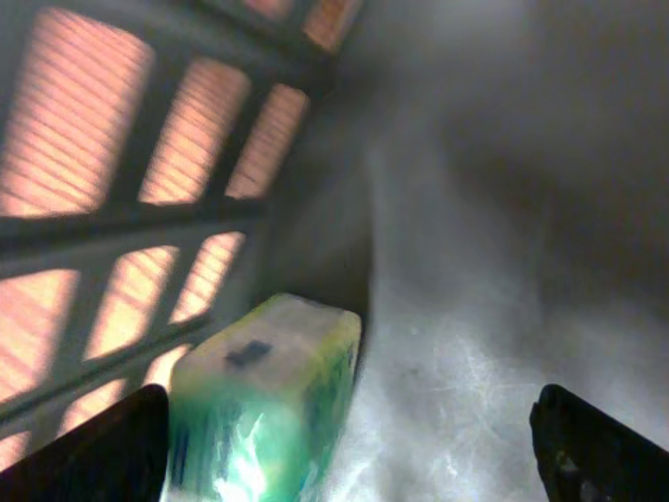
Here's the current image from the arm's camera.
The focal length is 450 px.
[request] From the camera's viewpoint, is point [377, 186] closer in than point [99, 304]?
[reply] nope
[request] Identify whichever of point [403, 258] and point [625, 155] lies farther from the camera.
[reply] My answer is point [403, 258].
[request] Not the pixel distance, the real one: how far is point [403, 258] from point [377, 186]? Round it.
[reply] ~0.02 m
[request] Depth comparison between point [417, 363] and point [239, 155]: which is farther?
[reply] Point [417, 363] is further away.
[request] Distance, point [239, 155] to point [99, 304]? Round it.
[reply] Roughly 0.04 m.
